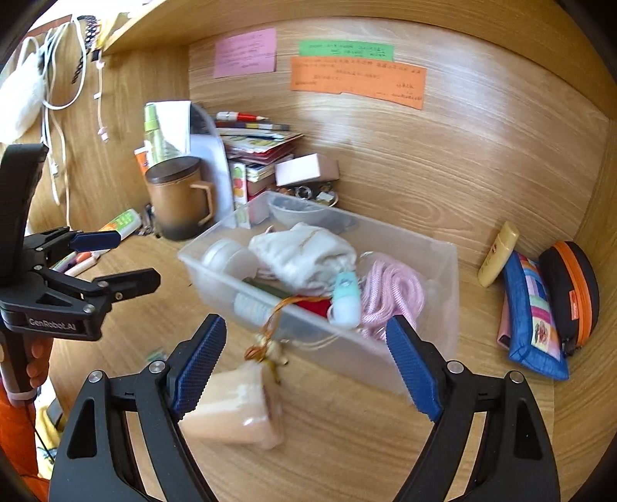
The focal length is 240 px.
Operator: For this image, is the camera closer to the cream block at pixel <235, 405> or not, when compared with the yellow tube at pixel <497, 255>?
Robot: Yes.
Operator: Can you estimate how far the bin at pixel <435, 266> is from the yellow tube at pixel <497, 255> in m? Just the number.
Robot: 0.115
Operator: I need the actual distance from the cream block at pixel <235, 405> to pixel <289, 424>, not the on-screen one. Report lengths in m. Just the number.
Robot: 0.071
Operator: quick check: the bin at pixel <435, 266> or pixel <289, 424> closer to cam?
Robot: pixel <289, 424>
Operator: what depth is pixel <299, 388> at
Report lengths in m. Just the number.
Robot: 0.189
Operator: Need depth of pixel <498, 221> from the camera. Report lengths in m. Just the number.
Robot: 0.270
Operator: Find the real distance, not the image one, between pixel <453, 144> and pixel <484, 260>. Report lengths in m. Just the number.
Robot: 0.183
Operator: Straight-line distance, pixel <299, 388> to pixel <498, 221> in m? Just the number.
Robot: 0.355
